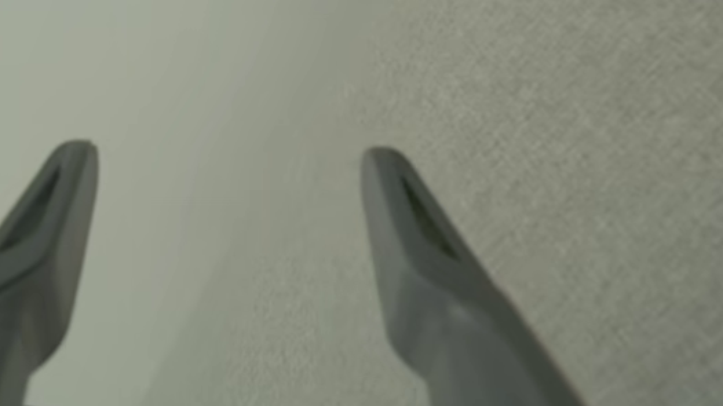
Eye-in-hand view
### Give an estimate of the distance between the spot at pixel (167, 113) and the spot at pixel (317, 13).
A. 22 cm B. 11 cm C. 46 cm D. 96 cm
A.

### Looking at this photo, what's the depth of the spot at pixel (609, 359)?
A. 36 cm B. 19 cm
B.

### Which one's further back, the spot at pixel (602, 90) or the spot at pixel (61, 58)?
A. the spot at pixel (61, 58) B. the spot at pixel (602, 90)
A.

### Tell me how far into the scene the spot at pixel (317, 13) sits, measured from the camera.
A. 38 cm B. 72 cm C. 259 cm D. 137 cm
B.

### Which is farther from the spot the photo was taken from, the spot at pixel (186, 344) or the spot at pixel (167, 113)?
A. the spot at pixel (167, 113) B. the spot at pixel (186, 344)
A.

